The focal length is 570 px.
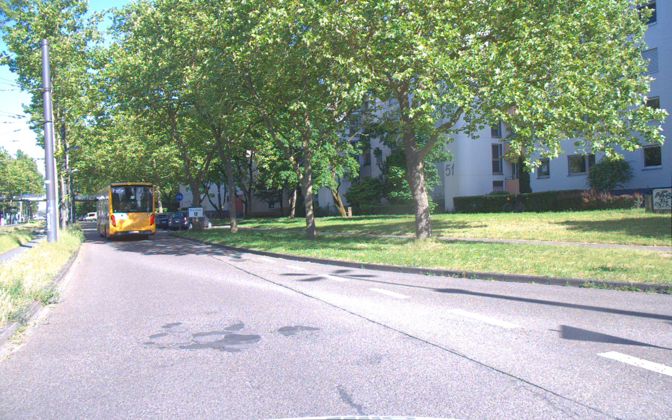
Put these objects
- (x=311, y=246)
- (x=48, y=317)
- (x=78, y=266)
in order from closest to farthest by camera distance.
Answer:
(x=48, y=317) → (x=78, y=266) → (x=311, y=246)

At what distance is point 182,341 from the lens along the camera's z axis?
6.87 m

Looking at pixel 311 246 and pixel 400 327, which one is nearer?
pixel 400 327

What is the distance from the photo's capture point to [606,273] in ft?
36.5

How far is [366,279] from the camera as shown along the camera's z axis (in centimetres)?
1241

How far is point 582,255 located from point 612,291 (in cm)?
495

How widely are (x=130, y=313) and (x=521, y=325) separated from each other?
584cm

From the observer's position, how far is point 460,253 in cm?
1560

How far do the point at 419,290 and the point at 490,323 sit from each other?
315 centimetres

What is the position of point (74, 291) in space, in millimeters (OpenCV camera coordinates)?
(-5537, 1683, 11713)

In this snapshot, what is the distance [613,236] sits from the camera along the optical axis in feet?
65.2

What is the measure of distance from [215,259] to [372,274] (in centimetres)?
701

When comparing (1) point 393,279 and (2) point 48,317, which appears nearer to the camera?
(2) point 48,317

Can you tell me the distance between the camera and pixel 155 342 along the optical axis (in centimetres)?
692

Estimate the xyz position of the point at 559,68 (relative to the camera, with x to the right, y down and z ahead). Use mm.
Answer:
(6673, -4040, 17295)

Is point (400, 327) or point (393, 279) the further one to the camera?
point (393, 279)

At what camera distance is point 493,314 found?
803 cm

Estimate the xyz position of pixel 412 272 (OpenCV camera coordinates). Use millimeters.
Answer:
(1742, 1537, 13878)

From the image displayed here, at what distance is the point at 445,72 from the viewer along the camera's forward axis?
15.1 m

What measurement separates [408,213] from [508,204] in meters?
7.20

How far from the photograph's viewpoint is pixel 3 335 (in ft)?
22.0

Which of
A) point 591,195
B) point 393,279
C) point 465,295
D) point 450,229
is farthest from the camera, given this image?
point 591,195

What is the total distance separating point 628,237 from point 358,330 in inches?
603
